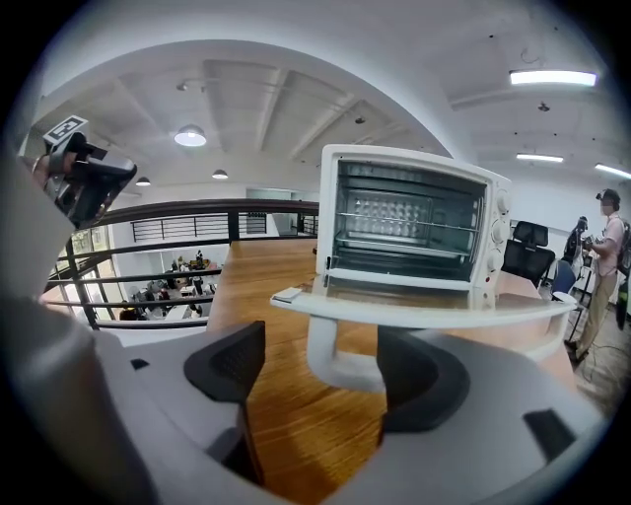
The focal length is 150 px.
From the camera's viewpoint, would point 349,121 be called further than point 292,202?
Yes

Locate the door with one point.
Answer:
(423, 309)

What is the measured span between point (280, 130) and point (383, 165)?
5.257m

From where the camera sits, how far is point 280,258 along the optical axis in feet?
1.501

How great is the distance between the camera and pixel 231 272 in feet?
1.068

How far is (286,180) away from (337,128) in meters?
3.114

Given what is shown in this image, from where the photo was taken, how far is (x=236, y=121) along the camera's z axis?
10.216ft

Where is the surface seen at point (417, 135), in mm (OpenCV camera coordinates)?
(2632, -3079, 2976)

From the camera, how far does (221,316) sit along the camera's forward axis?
7.00 inches

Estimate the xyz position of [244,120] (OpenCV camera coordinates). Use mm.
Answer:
(-2128, -3645, 3137)

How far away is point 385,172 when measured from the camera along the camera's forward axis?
26.5 cm

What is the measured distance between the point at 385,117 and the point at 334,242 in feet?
13.905

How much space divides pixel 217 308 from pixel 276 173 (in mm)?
6516

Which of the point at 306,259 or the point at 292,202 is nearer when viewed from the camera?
the point at 306,259

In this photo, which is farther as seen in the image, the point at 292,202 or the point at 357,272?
the point at 292,202

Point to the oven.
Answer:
[408,222]

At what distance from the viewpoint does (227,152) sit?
4.317 meters

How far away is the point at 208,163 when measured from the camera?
13.634 feet

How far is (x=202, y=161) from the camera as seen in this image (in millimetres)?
4001
